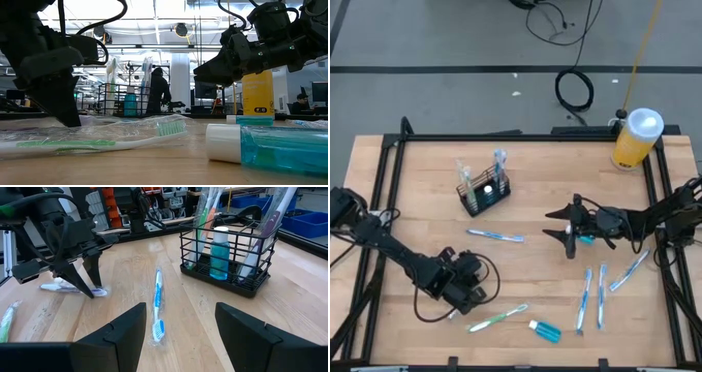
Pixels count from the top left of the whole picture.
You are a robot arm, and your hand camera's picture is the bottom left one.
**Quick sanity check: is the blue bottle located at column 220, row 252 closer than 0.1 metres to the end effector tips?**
No.

